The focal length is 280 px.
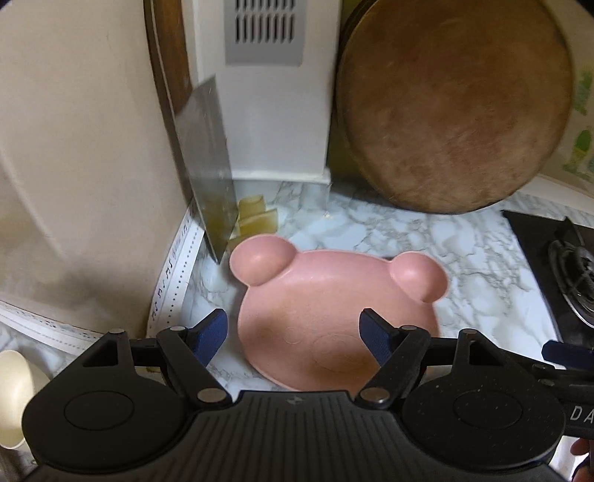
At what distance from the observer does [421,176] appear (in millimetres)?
341

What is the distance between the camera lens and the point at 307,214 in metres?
0.38

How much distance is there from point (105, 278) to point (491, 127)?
432 mm

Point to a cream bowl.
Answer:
(14, 400)

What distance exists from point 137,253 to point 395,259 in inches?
10.13

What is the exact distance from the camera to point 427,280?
293 mm

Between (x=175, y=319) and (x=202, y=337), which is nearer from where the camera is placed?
(x=202, y=337)

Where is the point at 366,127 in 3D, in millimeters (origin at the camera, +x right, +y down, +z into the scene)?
(83, -135, 287)

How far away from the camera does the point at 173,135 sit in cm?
21.4

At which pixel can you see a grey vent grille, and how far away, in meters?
(263, 31), 0.215 meters

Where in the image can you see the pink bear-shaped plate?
(334, 315)

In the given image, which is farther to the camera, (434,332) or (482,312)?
(482,312)

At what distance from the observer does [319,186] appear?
35.0 cm

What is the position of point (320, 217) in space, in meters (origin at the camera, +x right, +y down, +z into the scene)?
(0.037, -0.041, 0.382)

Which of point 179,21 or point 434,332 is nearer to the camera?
point 179,21

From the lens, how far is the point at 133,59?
12.8cm

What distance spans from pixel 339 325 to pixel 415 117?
9.73 inches

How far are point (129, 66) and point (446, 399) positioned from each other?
221 mm

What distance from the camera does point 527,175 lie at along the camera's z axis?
0.32 meters

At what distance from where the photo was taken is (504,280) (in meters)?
0.32
